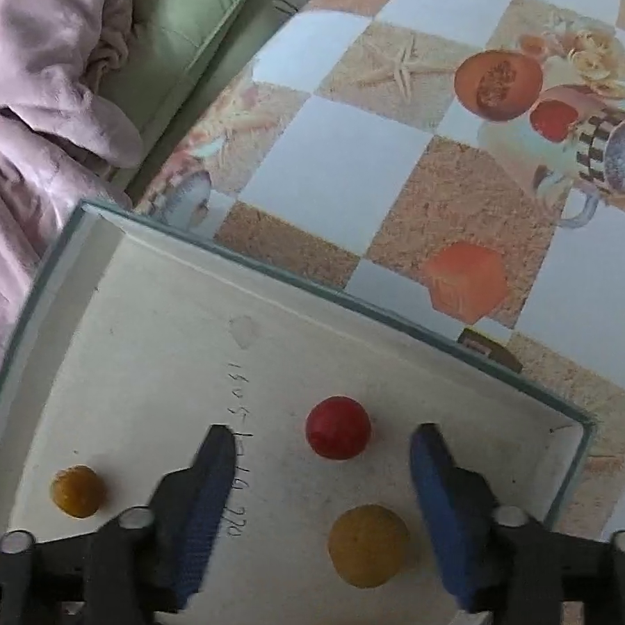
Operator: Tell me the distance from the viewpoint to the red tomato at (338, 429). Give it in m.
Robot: About 0.121 m.
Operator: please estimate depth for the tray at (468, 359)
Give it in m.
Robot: The camera is 0.105 m from the tray at (468, 359).
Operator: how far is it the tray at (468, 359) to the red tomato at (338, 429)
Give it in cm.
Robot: Roughly 4.2 cm in a straight line.
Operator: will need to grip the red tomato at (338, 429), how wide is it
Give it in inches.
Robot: Somewhere near 0.8 in.
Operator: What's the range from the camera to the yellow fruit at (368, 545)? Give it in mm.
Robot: Estimated at 107 mm.
